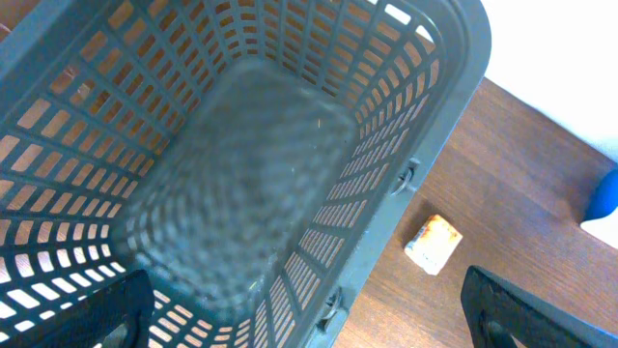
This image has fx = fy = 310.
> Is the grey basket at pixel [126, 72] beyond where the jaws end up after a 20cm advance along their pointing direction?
yes
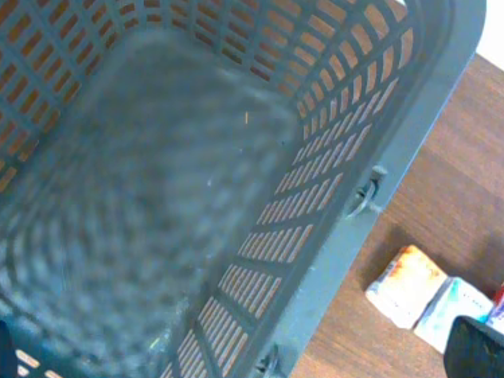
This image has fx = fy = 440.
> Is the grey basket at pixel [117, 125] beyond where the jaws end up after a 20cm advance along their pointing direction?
yes
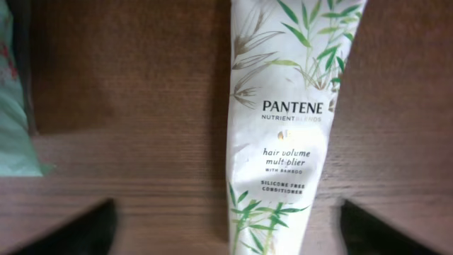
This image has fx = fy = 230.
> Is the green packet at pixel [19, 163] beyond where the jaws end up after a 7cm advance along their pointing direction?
no
